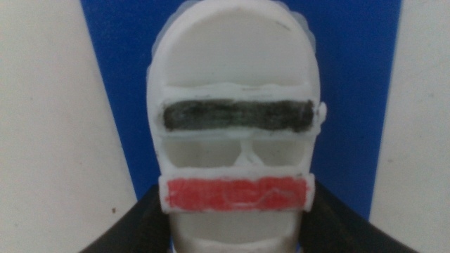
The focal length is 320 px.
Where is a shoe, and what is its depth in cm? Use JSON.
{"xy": [235, 105], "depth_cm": 8.7}
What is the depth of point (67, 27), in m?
0.107
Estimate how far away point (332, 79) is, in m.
0.121
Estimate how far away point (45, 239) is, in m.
0.157
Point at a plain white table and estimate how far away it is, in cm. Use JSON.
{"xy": [48, 126], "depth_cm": 12.4}
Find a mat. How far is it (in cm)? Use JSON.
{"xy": [126, 77], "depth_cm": 11.8}
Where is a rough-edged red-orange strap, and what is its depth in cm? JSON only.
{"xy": [235, 193], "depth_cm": 8.7}
